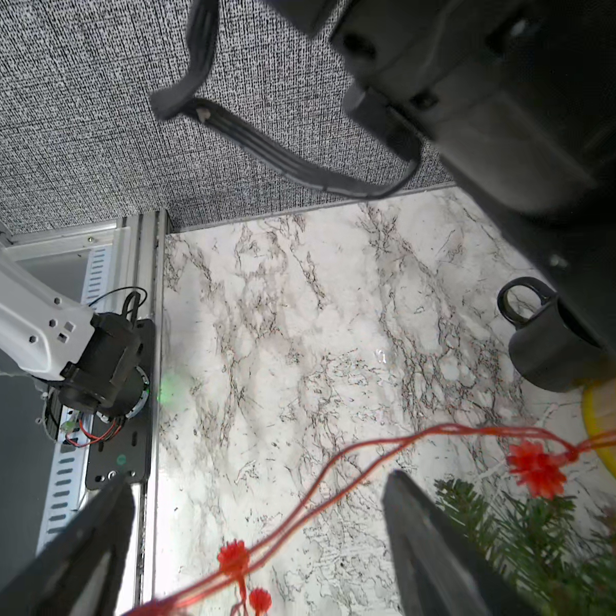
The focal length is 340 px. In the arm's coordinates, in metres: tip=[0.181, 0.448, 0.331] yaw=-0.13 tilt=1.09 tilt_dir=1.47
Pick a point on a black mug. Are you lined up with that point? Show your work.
Black mug: pixel (556, 355)
Where the gripper would land if lowered straight down: (279, 548)
Offset right in the picture ~ 0.297 m
Offset up in the picture ~ 0.155 m
Picture right, in the arm's axes = (cos(yaw), sin(yaw)) = (cos(-0.13), sin(-0.13)) = (0.992, -0.130)
Picture up, in the arm's axes = (-sin(yaw), cos(yaw)) = (0.130, 0.992)
Move = offset right * picture right + offset up * picture up = 0.297 * (0.992, -0.130) + 0.155 * (0.130, 0.992) = (0.315, 0.115) m
New position = tip + move = (0.181, 0.448) + (0.315, 0.115) = (0.496, 0.563) m
Length of the move = sqrt(0.315**2 + 0.115**2) = 0.335 m
Lined up (within 0.02 m)? 0.335 >= 0.02, so no
